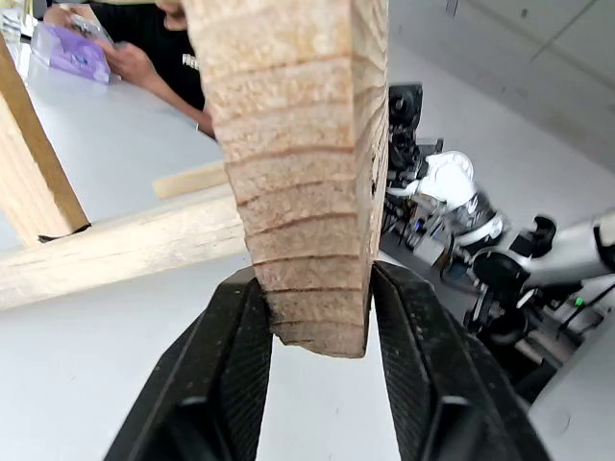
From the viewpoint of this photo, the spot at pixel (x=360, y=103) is 6 centimeters away.
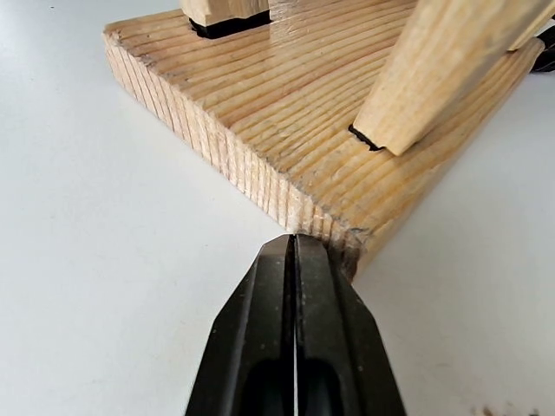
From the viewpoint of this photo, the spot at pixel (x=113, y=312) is 9 centimeters away.
